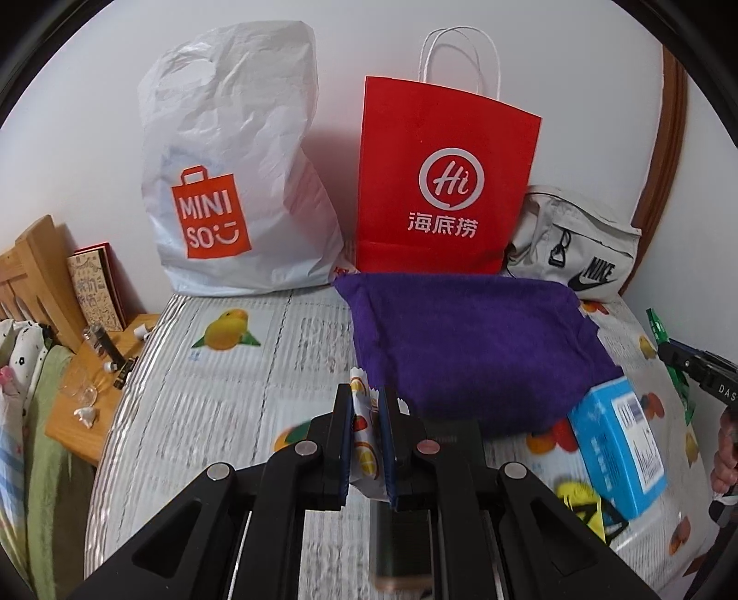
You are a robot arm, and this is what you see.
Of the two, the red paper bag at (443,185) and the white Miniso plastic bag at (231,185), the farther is the red paper bag.
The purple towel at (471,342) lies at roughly 33 centimeters from the camera.
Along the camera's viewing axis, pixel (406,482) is 7 centimeters out.
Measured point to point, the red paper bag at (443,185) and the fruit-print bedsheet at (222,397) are 35 centimeters apart.
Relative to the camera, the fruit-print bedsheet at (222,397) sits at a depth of 25 centimeters.
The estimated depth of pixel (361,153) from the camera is 29 centimeters.
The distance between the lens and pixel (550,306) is 37 centimeters.
